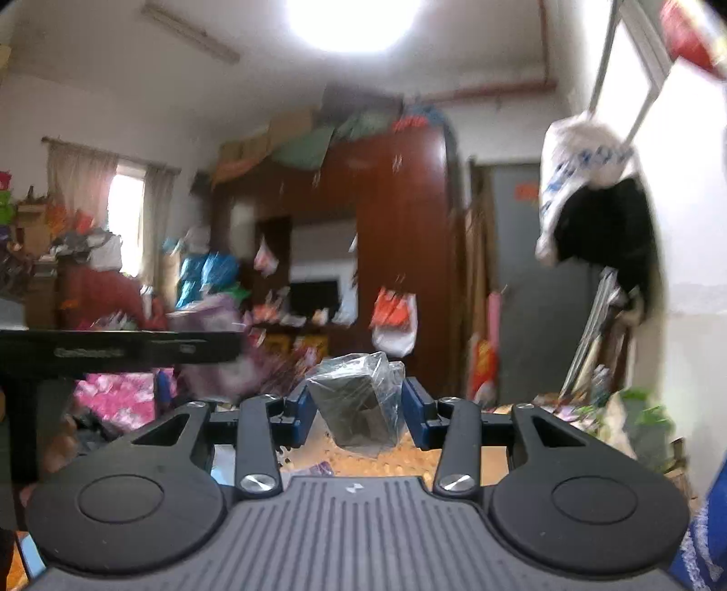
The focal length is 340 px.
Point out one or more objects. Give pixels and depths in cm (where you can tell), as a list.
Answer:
- black bar (118, 348)
- dark red wardrobe (400, 237): 260.5 cm
- orange bedding (409, 457)
- grey door (531, 282): 243.5 cm

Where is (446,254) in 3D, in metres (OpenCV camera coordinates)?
(0.642, -0.353, 2.443)

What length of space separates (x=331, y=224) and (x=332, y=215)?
1.045 ft

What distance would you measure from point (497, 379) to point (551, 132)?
6.427ft

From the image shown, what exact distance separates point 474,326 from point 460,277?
1.393 ft

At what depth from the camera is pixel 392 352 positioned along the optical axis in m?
2.585

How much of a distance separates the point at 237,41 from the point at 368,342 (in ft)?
9.847

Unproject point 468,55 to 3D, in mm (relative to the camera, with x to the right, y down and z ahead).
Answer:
(1001, -2265, 2387)

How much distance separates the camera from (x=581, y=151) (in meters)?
1.050

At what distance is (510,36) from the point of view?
77.68 inches

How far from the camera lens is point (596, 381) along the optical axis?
1266mm

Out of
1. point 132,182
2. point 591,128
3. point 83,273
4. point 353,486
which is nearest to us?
point 353,486

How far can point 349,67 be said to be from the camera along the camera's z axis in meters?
2.753

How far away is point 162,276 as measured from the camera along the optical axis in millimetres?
3470

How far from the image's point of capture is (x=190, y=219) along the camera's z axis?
3.761 meters

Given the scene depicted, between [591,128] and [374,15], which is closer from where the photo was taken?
[591,128]

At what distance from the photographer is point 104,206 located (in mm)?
2786
